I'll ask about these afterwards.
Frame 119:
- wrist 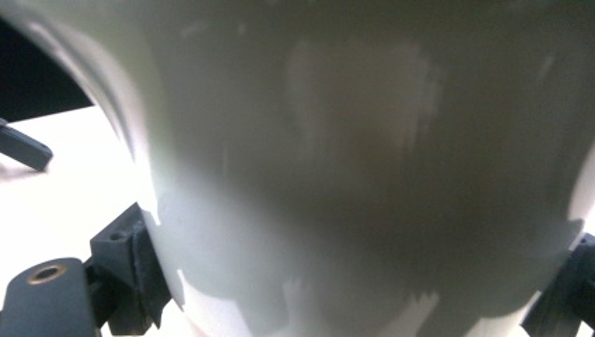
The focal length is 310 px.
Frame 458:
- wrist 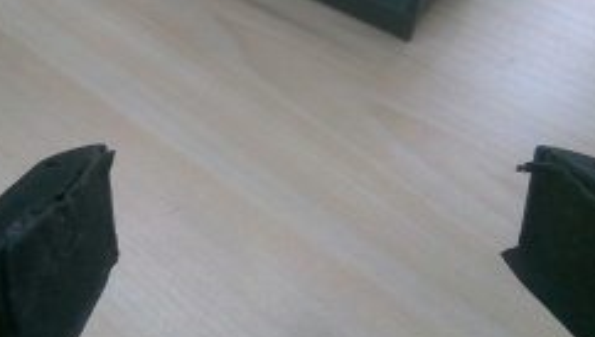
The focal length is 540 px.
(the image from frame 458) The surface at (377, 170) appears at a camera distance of 19cm.
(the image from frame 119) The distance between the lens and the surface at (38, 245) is 20cm.
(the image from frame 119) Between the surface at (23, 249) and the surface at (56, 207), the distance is 5cm.
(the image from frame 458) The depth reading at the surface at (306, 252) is 16cm.
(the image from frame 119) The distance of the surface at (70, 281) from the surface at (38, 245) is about 19cm.
